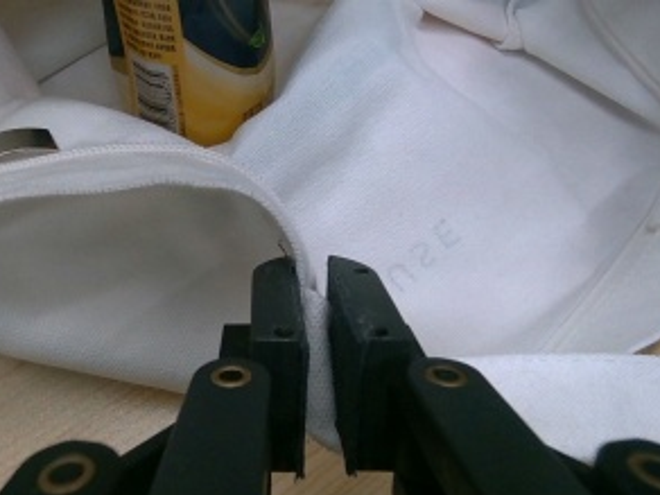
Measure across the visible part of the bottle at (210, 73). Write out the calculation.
Real span ≈ 5.3 cm
Endpoints: (118, 73), (274, 73)
Span in the image = 274 − 118 = 156 px
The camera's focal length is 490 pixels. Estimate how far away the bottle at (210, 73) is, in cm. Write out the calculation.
Distance from the camera = focal length × real span ÷ span in the image = 490 × 5.3 ÷ 156 = 16.6 cm
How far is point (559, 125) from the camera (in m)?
0.187
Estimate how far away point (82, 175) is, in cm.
8.4
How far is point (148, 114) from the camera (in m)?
0.171
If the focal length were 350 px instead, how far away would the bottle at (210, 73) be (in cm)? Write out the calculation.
Distance from the camera = focal length × real span ÷ span in the image = 350 × 5.3 ÷ 156 = 11.9 cm
